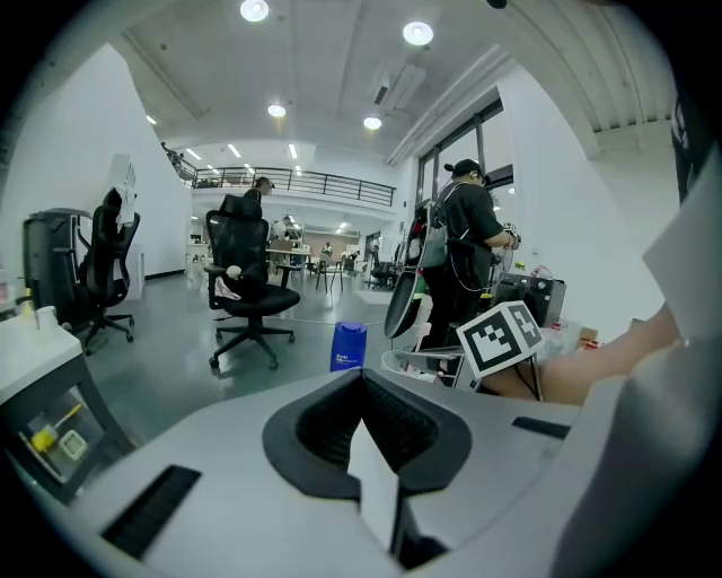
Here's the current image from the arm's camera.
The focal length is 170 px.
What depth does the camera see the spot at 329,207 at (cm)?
563.6 cm
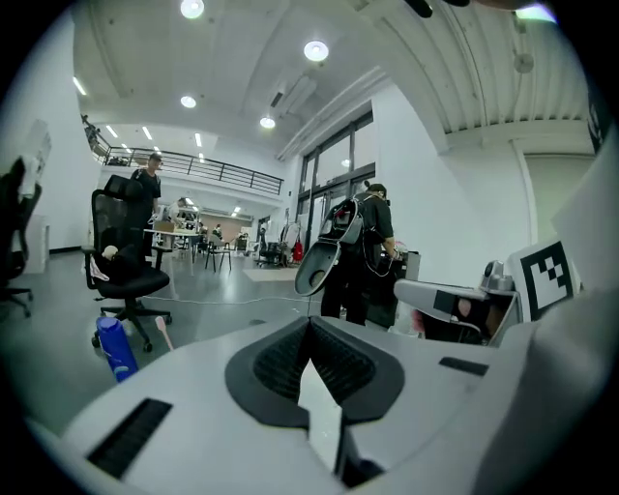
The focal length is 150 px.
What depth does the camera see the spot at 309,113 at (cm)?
420.2 cm
